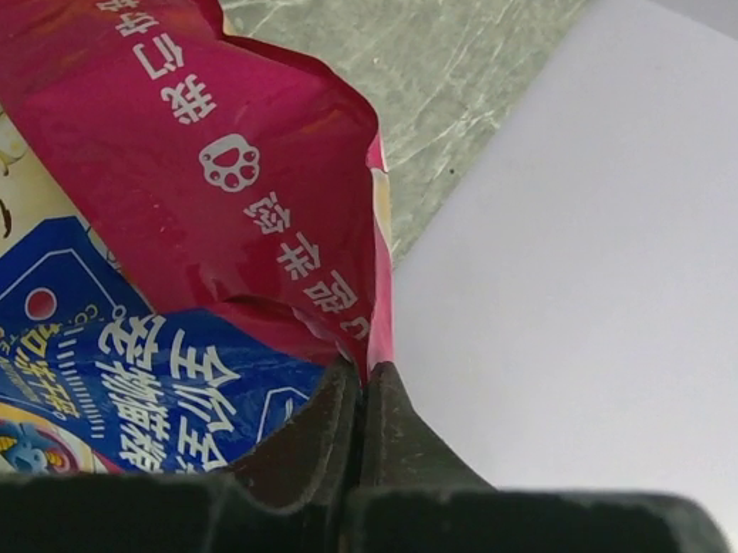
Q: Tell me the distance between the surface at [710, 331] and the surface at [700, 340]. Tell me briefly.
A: roughly 1.3 centimeters
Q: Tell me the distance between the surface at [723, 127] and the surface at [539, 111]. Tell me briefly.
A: roughly 20.4 centimeters
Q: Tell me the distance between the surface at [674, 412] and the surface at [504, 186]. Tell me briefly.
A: roughly 32.7 centimeters
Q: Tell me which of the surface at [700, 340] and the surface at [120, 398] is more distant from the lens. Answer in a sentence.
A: The surface at [700, 340] is the more distant one.
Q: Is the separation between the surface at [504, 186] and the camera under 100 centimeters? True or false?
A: true
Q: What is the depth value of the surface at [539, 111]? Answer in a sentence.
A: The surface at [539, 111] sits about 74.7 centimeters away.
